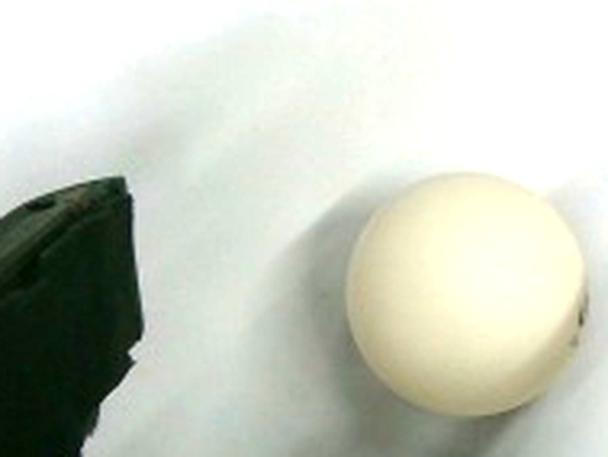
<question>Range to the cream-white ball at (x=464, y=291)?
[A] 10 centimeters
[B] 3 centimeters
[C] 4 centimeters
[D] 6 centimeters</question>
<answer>[A]</answer>
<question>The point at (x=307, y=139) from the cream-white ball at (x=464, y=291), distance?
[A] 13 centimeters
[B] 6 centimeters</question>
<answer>[B]</answer>
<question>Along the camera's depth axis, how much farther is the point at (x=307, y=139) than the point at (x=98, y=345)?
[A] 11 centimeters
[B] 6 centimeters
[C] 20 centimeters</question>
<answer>[B]</answer>
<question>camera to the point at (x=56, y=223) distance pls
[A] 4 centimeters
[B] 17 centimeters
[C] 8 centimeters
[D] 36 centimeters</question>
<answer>[C]</answer>
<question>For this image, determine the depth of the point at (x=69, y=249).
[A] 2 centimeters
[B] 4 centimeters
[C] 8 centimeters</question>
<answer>[C]</answer>
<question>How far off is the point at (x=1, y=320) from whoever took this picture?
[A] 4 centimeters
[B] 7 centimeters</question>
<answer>[B]</answer>
